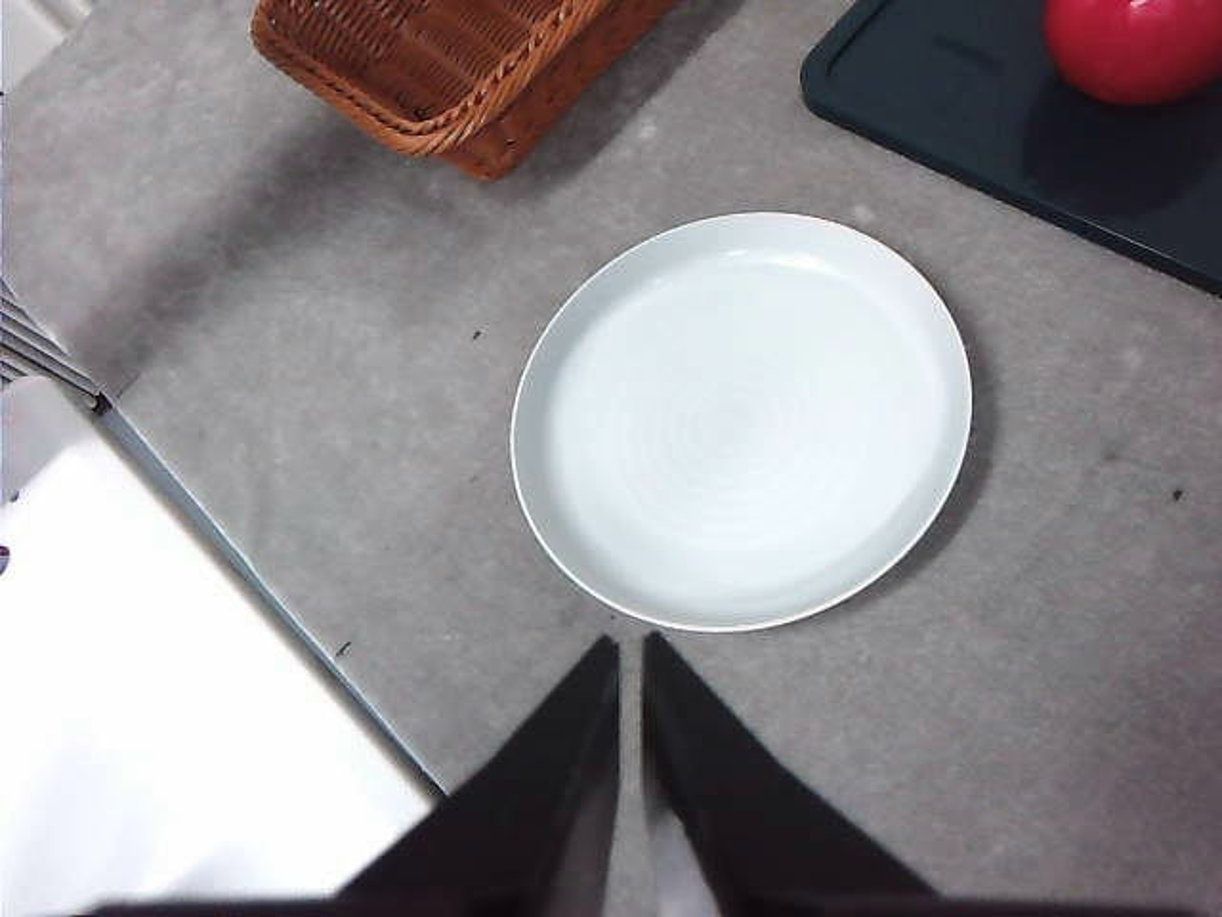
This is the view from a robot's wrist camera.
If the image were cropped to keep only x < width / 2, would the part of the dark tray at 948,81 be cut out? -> yes
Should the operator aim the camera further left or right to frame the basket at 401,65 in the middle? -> left
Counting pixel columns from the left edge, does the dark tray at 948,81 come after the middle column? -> yes
